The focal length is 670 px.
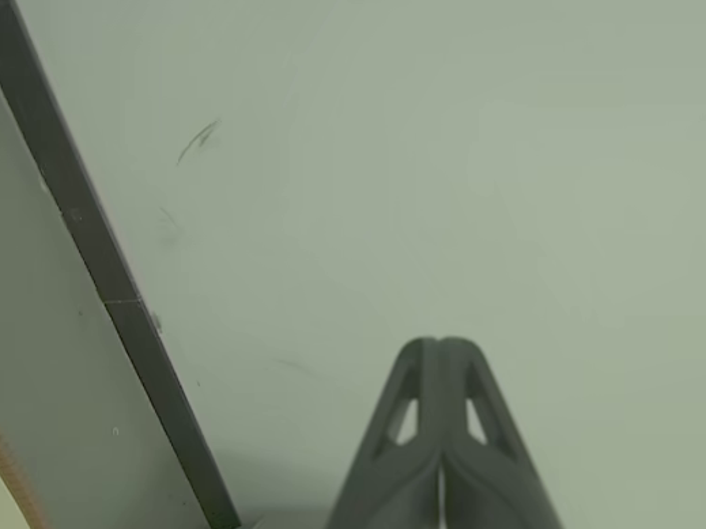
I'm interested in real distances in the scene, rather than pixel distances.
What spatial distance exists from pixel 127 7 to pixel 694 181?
0.489 metres

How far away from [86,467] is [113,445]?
4.3 cm

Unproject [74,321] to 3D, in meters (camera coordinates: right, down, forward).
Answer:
(-0.268, 0.056, 0.691)

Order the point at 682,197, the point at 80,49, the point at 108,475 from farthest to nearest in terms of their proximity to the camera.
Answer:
the point at 108,475, the point at 80,49, the point at 682,197

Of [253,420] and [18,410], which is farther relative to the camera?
[253,420]

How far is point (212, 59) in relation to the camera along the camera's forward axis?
57.6 centimetres

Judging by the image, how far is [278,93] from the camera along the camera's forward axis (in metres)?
0.577

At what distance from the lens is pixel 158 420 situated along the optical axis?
2.614 feet

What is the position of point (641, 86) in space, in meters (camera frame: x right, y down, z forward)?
(0.225, -0.140, 0.496)

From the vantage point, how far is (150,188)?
2.142 feet

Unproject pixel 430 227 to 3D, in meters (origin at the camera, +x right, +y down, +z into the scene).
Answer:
(0.071, -0.033, 0.600)

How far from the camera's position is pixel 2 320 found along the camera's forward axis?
609 mm

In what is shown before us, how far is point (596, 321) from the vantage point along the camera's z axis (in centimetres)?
60.1

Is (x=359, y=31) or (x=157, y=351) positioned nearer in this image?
(x=359, y=31)

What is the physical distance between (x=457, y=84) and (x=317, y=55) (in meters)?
0.117

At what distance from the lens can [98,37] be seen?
593 mm

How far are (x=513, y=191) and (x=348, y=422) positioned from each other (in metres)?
0.322

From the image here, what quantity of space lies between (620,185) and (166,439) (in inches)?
22.88

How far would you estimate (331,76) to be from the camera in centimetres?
55.8

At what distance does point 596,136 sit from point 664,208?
0.287 feet

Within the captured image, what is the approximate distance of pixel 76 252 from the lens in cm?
70.0

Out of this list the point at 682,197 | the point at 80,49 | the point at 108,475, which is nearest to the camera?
the point at 682,197
